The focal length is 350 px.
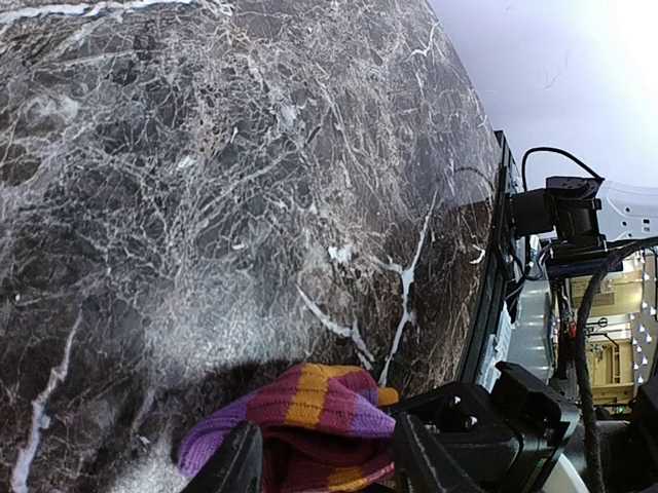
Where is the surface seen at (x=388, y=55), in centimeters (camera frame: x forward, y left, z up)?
(27.5, -5.9, 16.8)

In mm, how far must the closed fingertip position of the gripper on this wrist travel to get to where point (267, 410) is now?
25

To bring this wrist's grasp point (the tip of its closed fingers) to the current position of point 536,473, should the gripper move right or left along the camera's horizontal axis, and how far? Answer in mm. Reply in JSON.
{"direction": "right", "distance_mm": 93}

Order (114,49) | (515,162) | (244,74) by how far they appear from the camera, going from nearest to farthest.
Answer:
1. (114,49)
2. (244,74)
3. (515,162)

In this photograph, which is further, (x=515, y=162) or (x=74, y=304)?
(x=515, y=162)

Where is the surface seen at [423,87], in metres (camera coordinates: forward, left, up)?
(0.318, -0.103, 0.160)

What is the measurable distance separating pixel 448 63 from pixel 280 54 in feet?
1.103

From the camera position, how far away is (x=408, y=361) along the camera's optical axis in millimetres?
225

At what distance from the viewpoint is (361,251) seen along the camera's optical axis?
7.97 inches

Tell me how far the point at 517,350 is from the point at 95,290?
1.699 feet

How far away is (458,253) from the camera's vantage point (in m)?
0.310

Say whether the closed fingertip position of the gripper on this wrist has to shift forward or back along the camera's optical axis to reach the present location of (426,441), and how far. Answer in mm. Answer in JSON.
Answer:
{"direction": "back", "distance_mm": 18}

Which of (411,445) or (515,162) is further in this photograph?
(515,162)

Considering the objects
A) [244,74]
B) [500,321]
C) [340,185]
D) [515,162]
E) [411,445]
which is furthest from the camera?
[515,162]

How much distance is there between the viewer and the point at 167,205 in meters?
0.122

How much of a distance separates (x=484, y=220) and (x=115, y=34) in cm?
40.0

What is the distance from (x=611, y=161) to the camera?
1.683ft

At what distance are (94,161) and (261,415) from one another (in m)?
0.104

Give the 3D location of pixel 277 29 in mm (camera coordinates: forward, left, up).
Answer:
(178, 25, 128)

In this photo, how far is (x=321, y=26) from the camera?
0.211 meters

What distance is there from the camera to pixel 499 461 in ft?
0.371

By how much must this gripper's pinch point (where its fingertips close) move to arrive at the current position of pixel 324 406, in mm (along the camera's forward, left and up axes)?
(14, 1, 3)

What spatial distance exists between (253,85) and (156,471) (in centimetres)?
17.4

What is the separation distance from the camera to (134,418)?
0.099 metres

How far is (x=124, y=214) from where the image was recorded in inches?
4.32

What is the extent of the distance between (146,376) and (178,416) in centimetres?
2.0

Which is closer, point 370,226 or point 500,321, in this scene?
point 370,226
